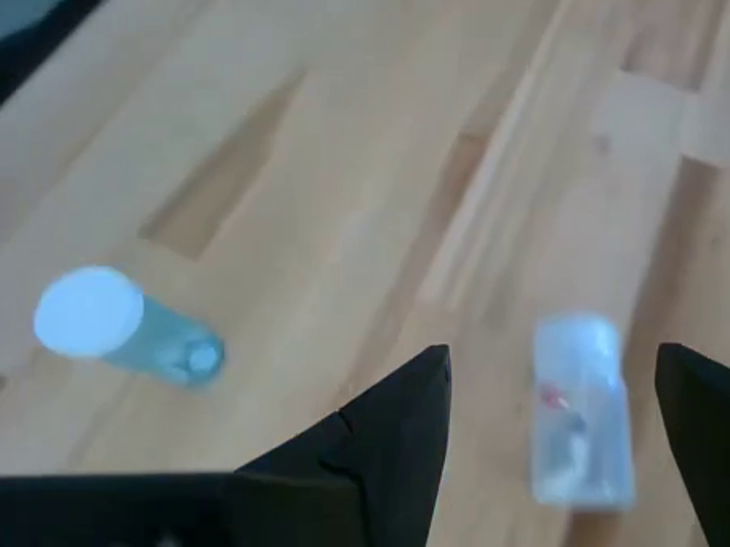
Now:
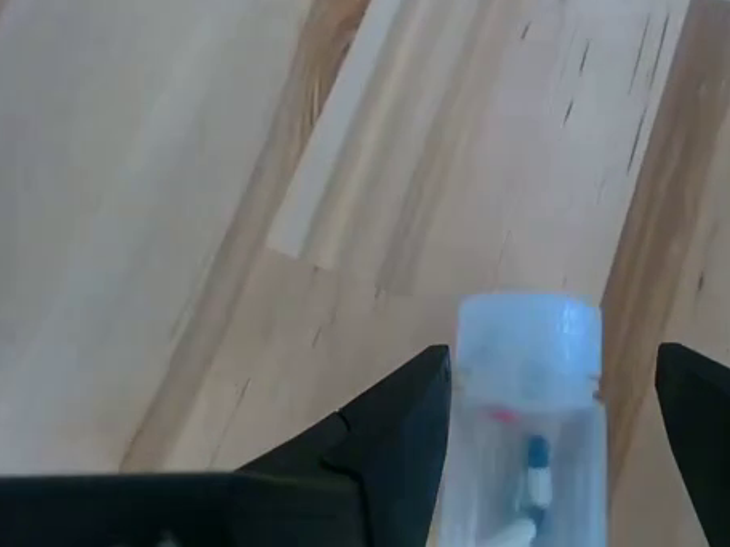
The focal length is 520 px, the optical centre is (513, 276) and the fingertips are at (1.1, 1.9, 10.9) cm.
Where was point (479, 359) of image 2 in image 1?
[542, 364]
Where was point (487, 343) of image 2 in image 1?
[547, 353]
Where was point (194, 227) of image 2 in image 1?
[372, 285]
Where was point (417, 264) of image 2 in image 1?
[510, 311]
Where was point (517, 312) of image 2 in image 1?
[565, 331]
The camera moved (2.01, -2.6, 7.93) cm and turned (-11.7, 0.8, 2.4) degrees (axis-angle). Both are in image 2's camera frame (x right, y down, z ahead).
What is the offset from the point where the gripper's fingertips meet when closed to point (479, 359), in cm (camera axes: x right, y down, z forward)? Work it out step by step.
Match in image 1: (542, 364)
Lens distortion: small
Without the rotation = (542, 364) rotated by (11.7, -0.8, -2.4) degrees = (536, 256)
Parallax in y = 256 - 359 = -103 px
Pixels from centre = 256 - 276 = -20 px
Depth = (focal length · move down - pixels from centre · move ahead) / parallax = (520 · (-2.6) - (-20) · 7.93) / (-103) = (-1352 - (-158.6)) / (-103) = -1193.4 / (-103) = 11.6 cm
Right of the camera = (x - centre x) · depth / focal length = (479 - 513) · 11.6 / 520 = -0.8 cm
Down from the camera = (y - centre y) · depth / focal length = (359 - 276) · 11.6 / 520 = 1.9 cm
Offset = (right, down, depth) - fingertips = (-0.8, 1.9, 11.6) - (1.1, 1.9, 10.9) = (-1.9, 0.0, 0.7) cm
Between the fingers? maybe
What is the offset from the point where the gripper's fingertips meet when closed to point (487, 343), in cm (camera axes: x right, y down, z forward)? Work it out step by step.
Match in image 1: (547, 353)
Lens distortion: small
Without the rotation = (547, 353) rotated by (11.7, -0.8, -2.4) degrees = (540, 245)
Parallax in y = 245 - 343 = -98 px
Pixels from centre = 245 - 276 = -31 px
Depth = (focal length · move down - pixels from centre · move ahead) / parallax = (520 · (-2.6) - (-31) · 7.93) / (-98) = (-1352 - (-245.83)) / (-98) = -1106.17 / (-98) = 11.3 cm
Right of the camera = (x - centre x) · depth / focal length = (487 - 513) · 11.3 / 520 = -0.6 cm
Down from the camera = (y - centre y) · depth / focal length = (343 - 276) · 11.3 / 520 = 1.5 cm
Offset = (right, down, depth) - fingertips = (-0.6, 1.5, 11.3) - (1.1, 1.9, 10.9) = (-1.7, -0.4, 0.4) cm
Between the fingers? yes
